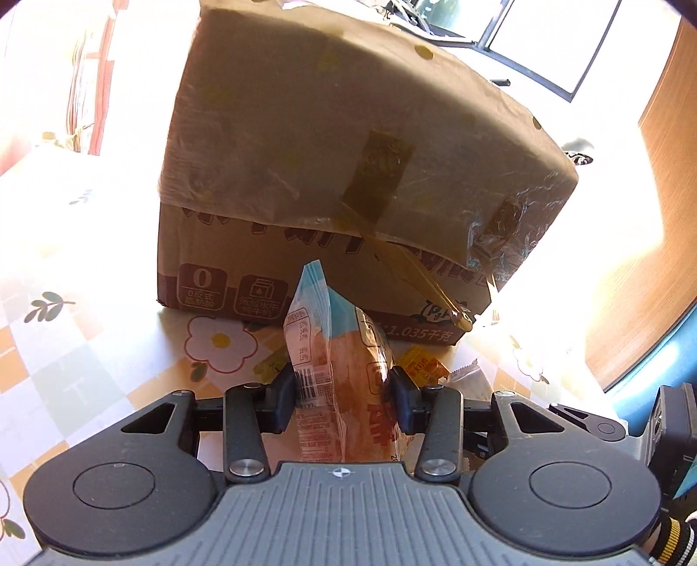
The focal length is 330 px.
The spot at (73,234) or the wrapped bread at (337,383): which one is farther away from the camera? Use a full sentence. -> Of the spot at (73,234) and the wrapped bread at (337,383), the camera is farther from the spot at (73,234).
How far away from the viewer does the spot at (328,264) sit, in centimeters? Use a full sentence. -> The distance from the camera to the spot at (328,264) is 22.3 cm.
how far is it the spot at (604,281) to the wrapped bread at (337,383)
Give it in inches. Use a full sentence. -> As the crow flies, the spot at (604,281) to the wrapped bread at (337,383) is 24.8 in.
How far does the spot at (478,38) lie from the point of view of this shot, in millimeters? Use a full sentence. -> Seen from the camera, the spot at (478,38) lies at a depth of 1057 mm.
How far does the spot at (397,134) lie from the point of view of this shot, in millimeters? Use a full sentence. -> The spot at (397,134) appears at a camera distance of 164 mm.
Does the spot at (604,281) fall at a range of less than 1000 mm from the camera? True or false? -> True
